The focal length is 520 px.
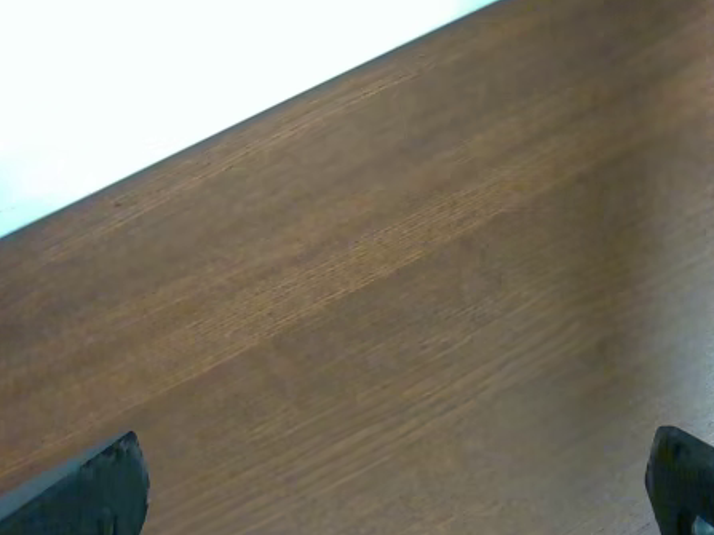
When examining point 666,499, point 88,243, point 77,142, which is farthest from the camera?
point 88,243

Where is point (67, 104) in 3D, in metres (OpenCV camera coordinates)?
(-0.175, -0.099, 0.330)

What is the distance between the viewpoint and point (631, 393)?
0.33 meters

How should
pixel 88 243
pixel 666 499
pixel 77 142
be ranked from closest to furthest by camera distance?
pixel 666 499, pixel 77 142, pixel 88 243

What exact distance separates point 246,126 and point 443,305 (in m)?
0.19

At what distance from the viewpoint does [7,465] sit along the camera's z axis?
346mm

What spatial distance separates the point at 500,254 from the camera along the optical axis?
353 millimetres

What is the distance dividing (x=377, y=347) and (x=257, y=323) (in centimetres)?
8.2

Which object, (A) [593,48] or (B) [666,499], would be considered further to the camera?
(A) [593,48]

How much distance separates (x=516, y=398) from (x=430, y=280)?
0.10m

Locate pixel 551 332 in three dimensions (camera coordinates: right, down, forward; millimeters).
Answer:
(132, 44, 340)

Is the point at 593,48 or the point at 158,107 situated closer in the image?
the point at 158,107

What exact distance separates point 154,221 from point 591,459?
1.101 feet

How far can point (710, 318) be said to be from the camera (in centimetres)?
33.4

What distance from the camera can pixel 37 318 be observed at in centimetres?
36.4

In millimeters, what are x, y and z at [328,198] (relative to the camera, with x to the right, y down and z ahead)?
(-19, -48, 369)

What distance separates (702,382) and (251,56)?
0.37 m

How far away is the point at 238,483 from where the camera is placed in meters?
0.33

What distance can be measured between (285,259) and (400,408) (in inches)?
4.98

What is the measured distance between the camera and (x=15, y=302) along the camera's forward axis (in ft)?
1.21

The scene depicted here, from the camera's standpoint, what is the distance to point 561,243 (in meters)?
0.35

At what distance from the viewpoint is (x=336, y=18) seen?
1.129 feet

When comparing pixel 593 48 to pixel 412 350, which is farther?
pixel 593 48
